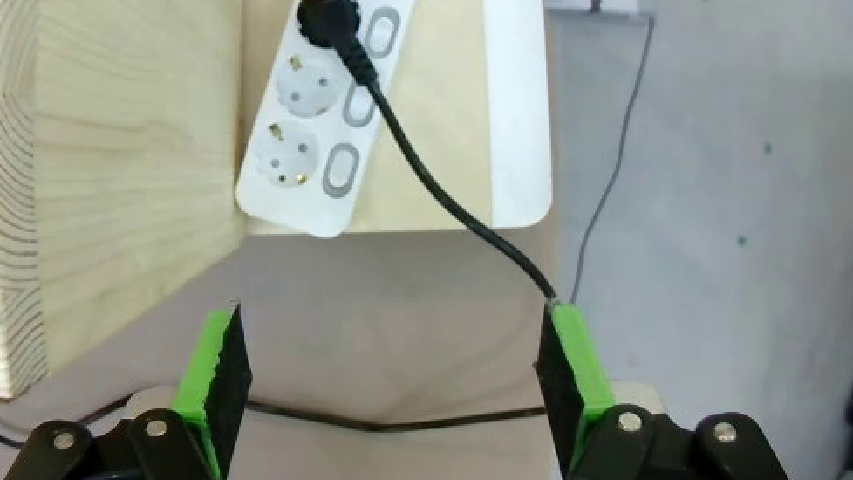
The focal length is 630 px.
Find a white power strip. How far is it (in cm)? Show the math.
Pixel: (318, 121)
Endpoints: (274, 64), (369, 94)
Size in pixels = √((369 - 274)² + (94 - 64)²) = 100 px
Physical size ≈ 6.0 cm
Depth = focal length × physical size / size in pixels = 630 × 6.0 / 100 = 37.8 cm
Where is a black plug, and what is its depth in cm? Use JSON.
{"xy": [327, 11], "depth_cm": 34.6}
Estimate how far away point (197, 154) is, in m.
0.29
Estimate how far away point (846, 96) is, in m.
1.43
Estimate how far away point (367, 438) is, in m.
0.45
